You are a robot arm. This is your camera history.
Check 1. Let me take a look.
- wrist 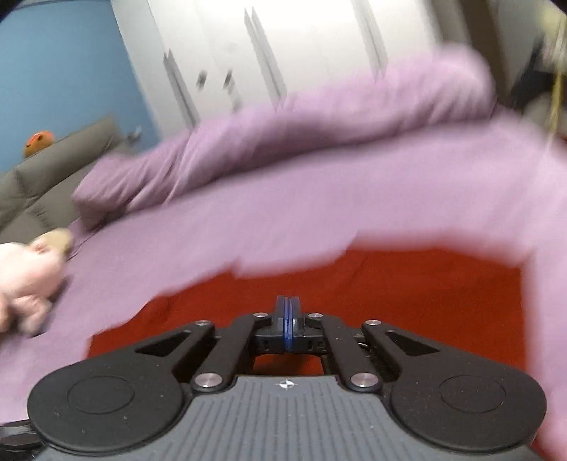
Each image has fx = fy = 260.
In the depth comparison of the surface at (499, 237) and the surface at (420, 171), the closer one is the surface at (499, 237).
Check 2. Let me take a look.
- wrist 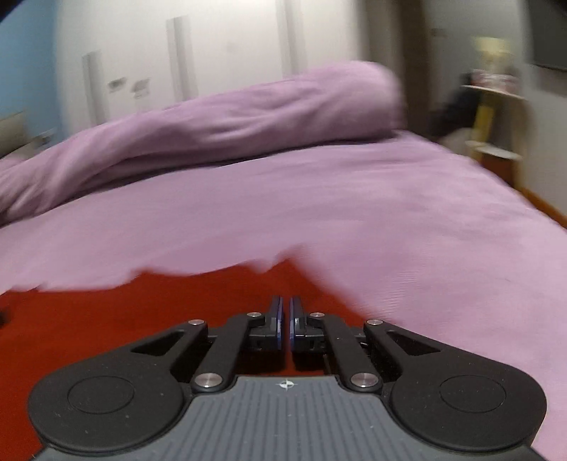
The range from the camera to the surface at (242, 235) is 27.0 cm.
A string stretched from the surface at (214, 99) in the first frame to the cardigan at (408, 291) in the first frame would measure 214.0 cm.
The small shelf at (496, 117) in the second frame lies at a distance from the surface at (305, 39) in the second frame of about 148.0 cm.
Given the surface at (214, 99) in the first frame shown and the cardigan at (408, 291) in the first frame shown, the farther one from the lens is the surface at (214, 99) in the first frame shown.
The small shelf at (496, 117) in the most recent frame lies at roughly 129.8 cm from the camera.
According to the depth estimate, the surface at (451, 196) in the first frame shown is 33.5 cm from the camera.
